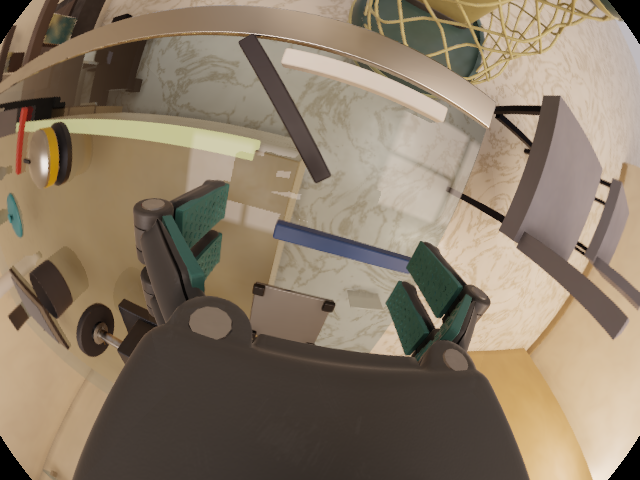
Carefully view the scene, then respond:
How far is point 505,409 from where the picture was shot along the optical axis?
98.5cm

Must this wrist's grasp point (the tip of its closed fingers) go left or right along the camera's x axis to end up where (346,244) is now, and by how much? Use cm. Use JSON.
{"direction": "right", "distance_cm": 2.3}

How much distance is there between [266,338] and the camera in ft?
0.14

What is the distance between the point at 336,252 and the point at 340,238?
0.01 m

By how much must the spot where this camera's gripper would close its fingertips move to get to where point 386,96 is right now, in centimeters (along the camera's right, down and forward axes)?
(5.0, -11.2, 0.9)

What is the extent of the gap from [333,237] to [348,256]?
2.1 cm

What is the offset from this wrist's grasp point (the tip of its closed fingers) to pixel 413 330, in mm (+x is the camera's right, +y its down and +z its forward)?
(51, 41, -23)

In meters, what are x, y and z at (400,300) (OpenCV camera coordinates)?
(0.049, 0.037, 0.129)

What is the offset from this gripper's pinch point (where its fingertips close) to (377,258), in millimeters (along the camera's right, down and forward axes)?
(51, 9, 62)

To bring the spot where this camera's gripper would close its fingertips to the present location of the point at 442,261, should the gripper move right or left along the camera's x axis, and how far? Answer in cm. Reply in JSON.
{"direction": "right", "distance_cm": 6.5}

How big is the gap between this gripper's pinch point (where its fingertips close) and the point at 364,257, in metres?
0.07

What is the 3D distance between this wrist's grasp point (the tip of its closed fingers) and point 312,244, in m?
0.06

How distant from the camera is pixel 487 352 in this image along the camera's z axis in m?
1.60

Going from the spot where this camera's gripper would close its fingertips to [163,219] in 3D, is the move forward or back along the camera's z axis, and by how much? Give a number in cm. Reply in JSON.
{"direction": "back", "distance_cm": 6.7}

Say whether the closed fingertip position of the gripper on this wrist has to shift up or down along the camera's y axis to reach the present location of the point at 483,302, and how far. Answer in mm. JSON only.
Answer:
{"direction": "down", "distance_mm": 20}

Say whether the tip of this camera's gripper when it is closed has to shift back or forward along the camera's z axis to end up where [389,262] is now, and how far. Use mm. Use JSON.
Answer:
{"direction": "forward", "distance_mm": 64}

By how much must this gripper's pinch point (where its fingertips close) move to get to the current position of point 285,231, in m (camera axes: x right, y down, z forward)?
(-0.026, -0.013, 0.050)

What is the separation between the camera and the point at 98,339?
19.4 cm

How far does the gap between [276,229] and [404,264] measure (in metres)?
0.12

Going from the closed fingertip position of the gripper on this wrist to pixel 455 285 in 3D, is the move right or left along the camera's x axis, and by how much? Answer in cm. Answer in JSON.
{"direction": "right", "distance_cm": 6.2}
